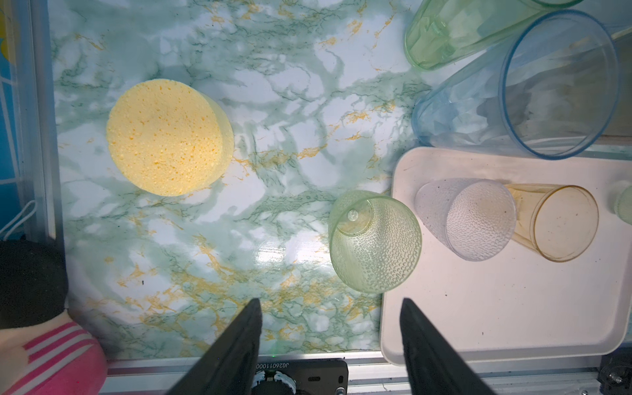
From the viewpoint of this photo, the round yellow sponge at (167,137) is 8.2 inches away.
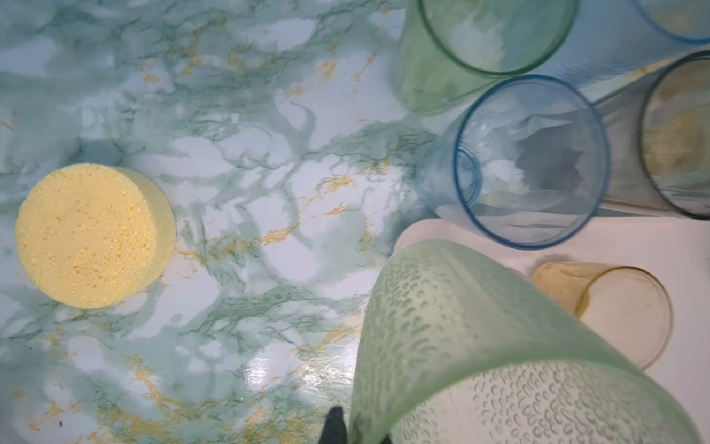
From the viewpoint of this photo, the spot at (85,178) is 10.5 inches away.
